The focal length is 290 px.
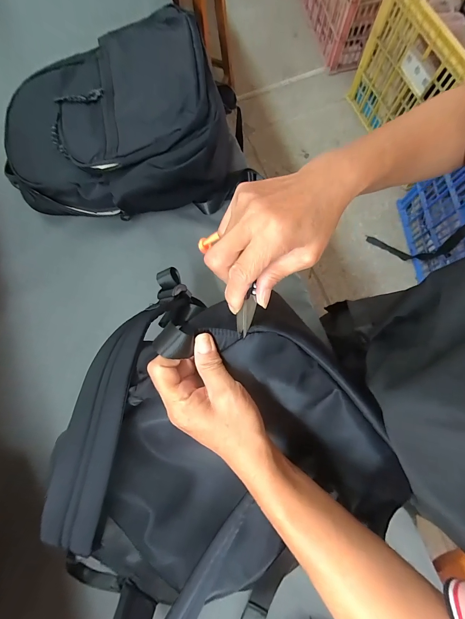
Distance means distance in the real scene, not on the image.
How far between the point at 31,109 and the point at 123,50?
0.187 meters

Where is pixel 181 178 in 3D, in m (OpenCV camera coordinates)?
(-0.074, -0.191, 0.413)

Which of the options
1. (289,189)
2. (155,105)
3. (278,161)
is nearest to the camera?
(289,189)

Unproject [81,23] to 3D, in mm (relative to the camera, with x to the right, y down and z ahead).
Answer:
(-532, -1007, 987)

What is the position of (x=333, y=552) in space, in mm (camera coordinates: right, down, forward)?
(68, 165, 201)

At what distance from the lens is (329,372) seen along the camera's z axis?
255 mm

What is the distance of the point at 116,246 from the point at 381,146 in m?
0.402

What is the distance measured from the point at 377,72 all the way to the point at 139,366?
1.688 m

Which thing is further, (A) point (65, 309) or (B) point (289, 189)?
(A) point (65, 309)

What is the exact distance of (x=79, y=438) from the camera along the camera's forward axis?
1.037 ft

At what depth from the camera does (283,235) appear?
0.184 meters

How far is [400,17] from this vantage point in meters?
1.076

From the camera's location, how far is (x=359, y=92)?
1425 mm

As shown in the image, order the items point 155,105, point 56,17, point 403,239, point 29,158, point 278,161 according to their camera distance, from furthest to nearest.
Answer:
1. point 278,161
2. point 403,239
3. point 56,17
4. point 29,158
5. point 155,105

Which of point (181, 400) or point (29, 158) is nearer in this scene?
point (181, 400)

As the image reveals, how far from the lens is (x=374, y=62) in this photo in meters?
1.277

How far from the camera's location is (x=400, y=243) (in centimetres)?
141.3

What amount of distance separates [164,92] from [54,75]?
0.267m

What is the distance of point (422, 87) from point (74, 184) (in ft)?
4.421

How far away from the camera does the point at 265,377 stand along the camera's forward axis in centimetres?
24.0

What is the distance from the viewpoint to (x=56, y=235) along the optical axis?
1.638 feet

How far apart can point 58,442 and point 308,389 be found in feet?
0.910

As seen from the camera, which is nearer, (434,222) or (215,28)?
(434,222)
